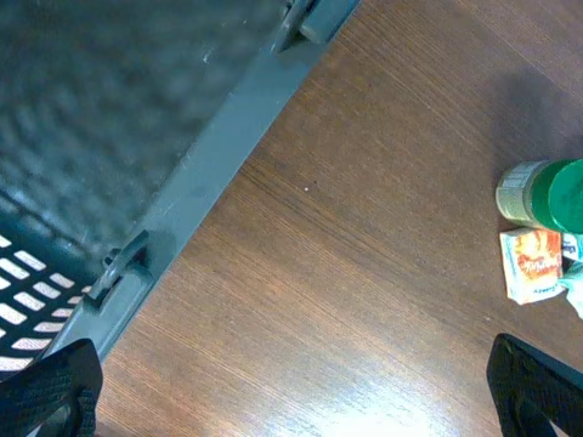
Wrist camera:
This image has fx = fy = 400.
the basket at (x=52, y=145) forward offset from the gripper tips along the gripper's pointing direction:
28 cm
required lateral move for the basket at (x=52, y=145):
left
